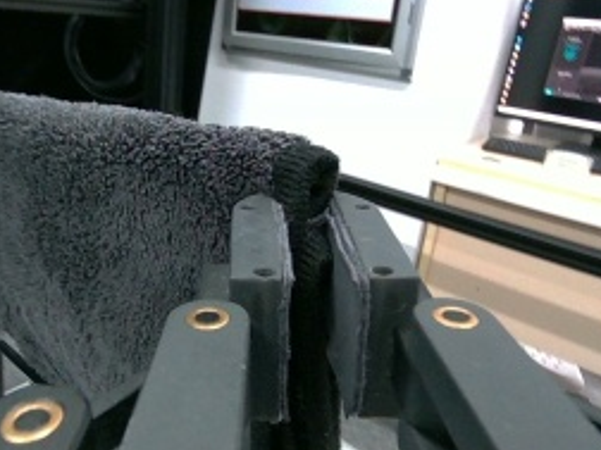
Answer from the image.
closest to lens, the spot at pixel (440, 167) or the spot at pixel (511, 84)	The spot at pixel (440, 167).
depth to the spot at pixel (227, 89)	1.66 m.
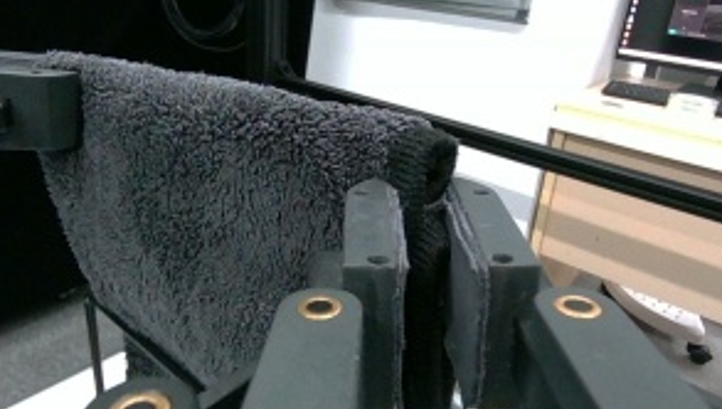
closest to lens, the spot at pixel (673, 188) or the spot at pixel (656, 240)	The spot at pixel (673, 188).
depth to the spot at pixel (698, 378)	1.49 m.
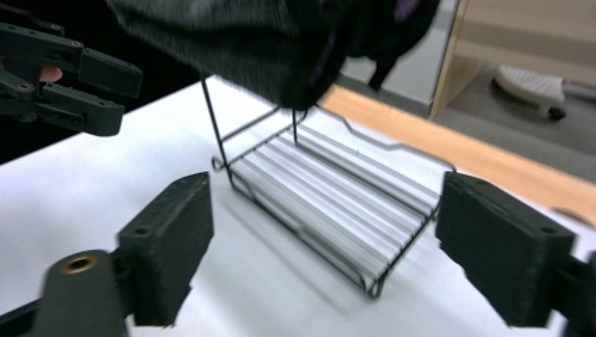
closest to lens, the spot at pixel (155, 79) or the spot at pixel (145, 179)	The spot at pixel (145, 179).
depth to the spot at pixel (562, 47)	1.03 m.
